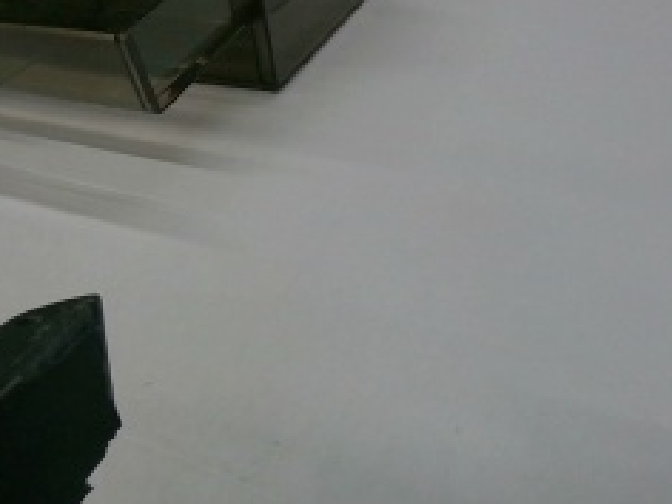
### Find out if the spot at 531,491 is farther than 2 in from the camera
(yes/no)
Yes.

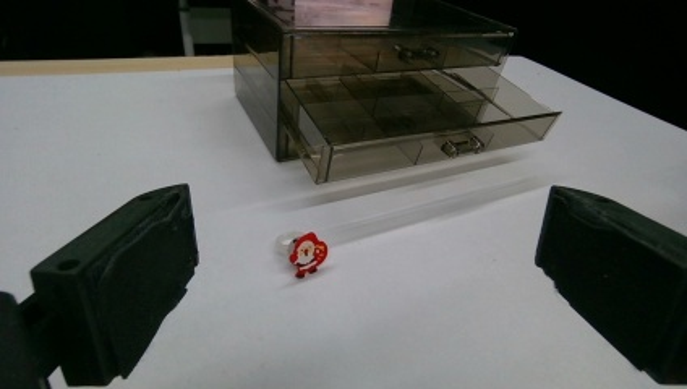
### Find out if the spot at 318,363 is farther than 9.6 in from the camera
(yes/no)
No.

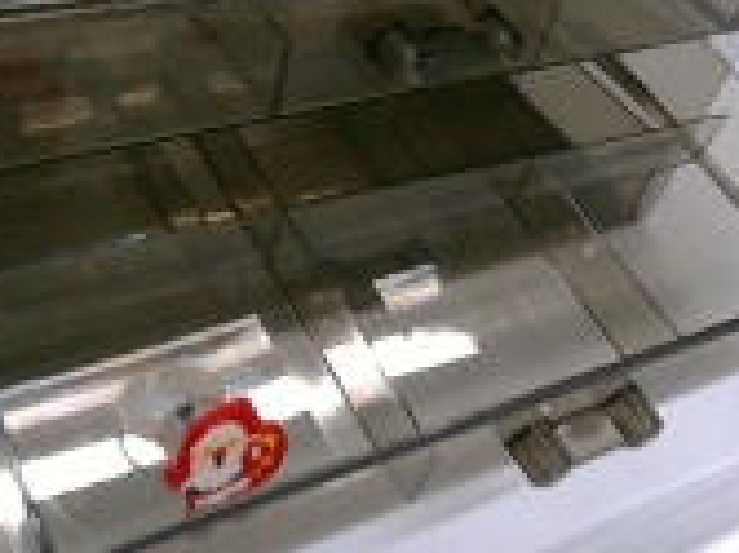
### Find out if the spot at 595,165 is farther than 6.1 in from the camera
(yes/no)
Yes.

